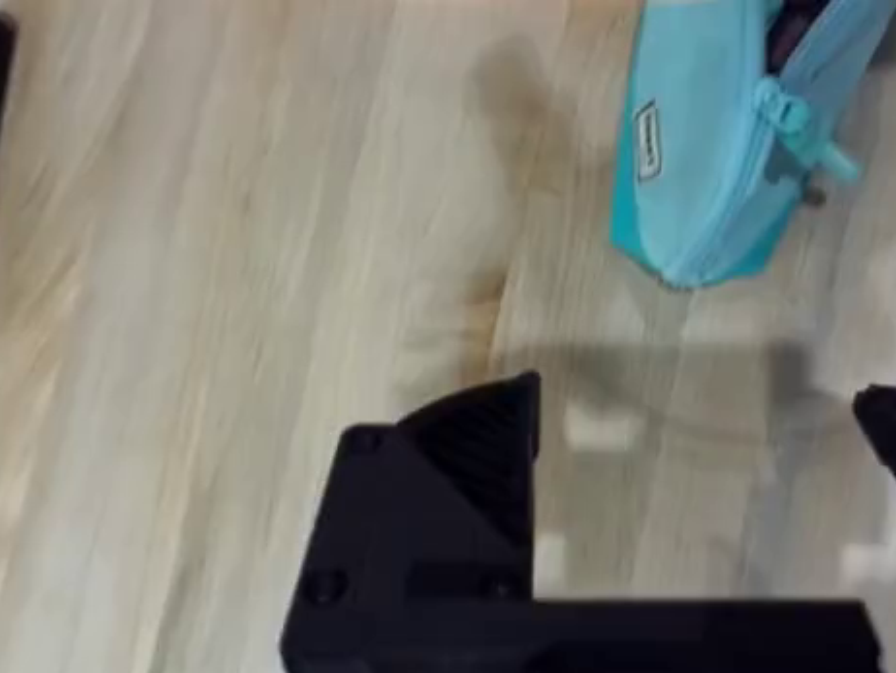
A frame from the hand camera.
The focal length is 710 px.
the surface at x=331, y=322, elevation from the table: 0.0 inches.
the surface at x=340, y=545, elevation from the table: 9.9 inches.
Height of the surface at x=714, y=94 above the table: 3.3 inches.
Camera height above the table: 13.8 inches.
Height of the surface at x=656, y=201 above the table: 1.7 inches.
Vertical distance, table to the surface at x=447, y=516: 9.6 inches.
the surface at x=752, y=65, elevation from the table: 3.7 inches.
